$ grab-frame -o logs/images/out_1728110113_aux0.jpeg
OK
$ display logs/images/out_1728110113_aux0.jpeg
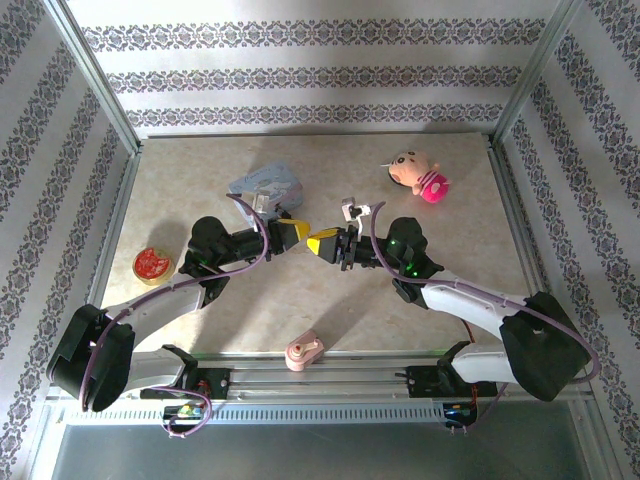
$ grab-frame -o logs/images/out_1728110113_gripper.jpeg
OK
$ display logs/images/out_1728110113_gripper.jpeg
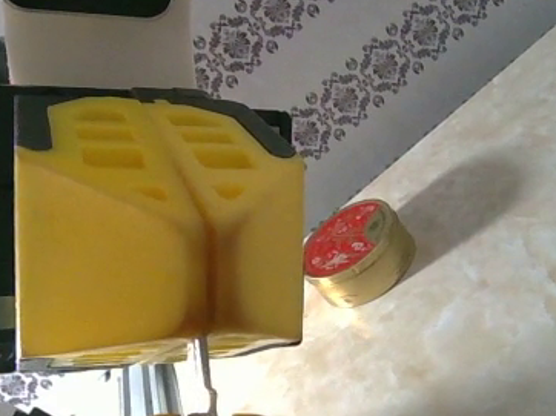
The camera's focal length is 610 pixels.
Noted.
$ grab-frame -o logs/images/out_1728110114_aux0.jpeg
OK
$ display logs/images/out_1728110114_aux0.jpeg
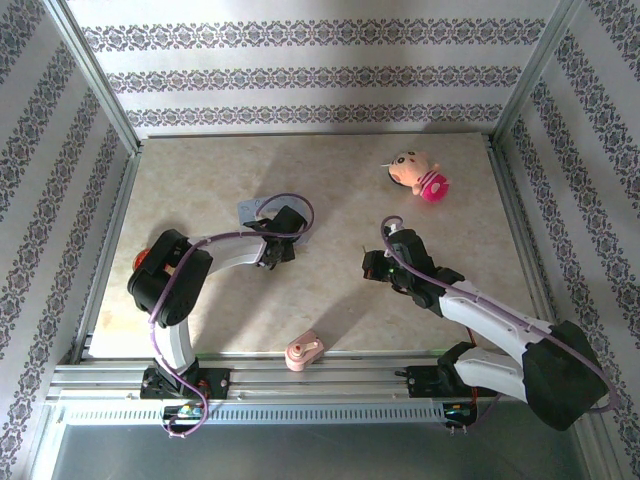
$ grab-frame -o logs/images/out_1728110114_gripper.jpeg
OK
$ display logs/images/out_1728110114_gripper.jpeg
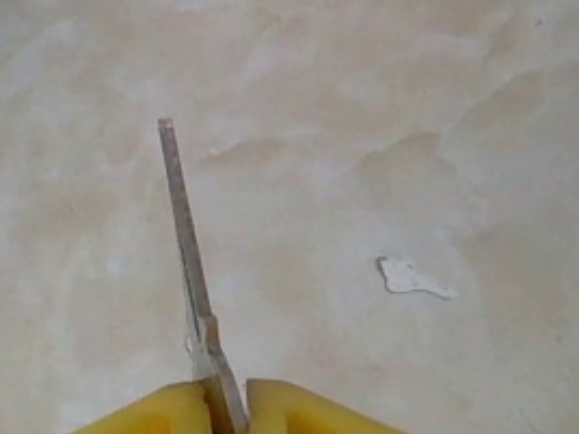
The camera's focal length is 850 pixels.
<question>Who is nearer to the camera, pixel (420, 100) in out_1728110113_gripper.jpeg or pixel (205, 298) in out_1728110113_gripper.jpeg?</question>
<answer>pixel (205, 298) in out_1728110113_gripper.jpeg</answer>
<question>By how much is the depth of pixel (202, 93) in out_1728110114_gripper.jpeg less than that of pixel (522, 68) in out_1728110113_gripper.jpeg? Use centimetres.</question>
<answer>45.7 centimetres</answer>
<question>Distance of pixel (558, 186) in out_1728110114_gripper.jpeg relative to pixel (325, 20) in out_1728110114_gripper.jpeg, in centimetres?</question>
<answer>6.4 centimetres</answer>
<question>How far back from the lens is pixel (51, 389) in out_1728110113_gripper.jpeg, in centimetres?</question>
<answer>72.4 centimetres</answer>
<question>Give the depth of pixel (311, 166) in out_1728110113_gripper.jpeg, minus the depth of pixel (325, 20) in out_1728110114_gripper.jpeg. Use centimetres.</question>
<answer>53.9 centimetres</answer>
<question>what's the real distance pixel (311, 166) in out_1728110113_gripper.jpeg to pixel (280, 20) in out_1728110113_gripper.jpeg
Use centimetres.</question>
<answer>17.2 centimetres</answer>
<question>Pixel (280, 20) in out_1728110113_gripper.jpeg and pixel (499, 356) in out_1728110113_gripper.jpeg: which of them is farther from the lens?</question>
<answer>pixel (280, 20) in out_1728110113_gripper.jpeg</answer>
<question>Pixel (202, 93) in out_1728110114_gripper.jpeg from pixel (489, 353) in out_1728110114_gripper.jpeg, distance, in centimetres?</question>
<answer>9.0 centimetres</answer>
